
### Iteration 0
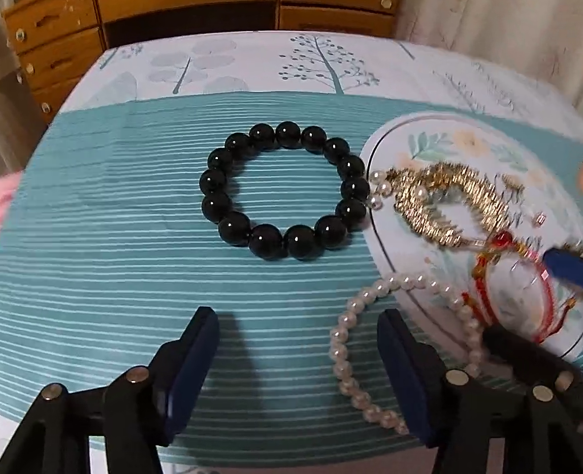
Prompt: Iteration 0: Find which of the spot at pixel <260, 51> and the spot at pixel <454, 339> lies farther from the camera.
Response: spot at pixel <260, 51>


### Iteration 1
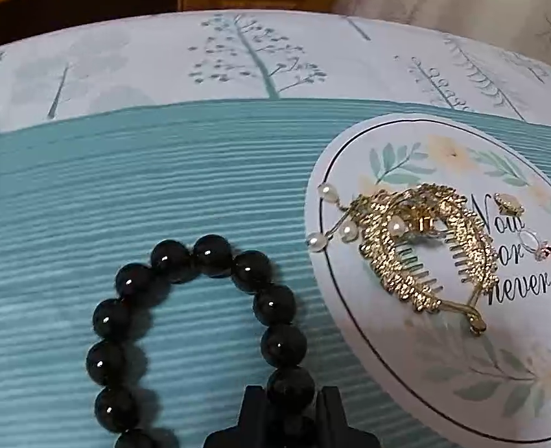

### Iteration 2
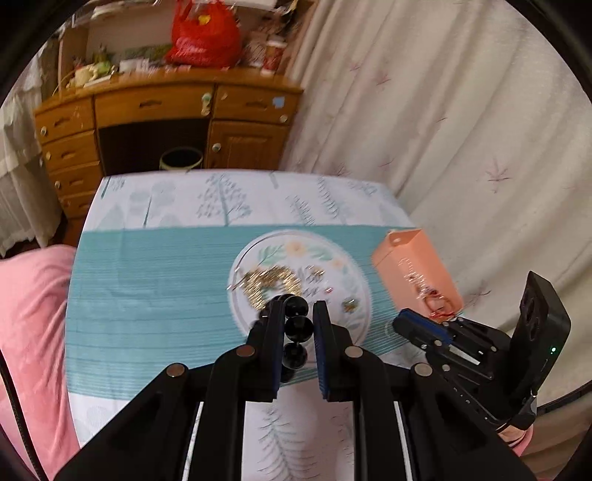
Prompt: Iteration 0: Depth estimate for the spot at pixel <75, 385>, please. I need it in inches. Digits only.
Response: 4.0

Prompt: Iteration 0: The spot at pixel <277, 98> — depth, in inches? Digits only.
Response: 8.3

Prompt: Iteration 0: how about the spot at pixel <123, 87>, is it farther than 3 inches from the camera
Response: Yes

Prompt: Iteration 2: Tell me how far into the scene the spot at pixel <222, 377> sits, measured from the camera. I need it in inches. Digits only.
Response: 2.4

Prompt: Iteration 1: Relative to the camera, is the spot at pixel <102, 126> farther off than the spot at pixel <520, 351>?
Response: Yes

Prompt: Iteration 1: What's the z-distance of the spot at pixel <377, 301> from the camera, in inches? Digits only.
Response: 6.0

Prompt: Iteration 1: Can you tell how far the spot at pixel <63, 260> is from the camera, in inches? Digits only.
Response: 5.7

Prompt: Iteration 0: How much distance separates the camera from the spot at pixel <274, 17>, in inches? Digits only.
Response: 27.2

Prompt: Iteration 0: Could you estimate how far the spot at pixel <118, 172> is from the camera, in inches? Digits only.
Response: 6.6

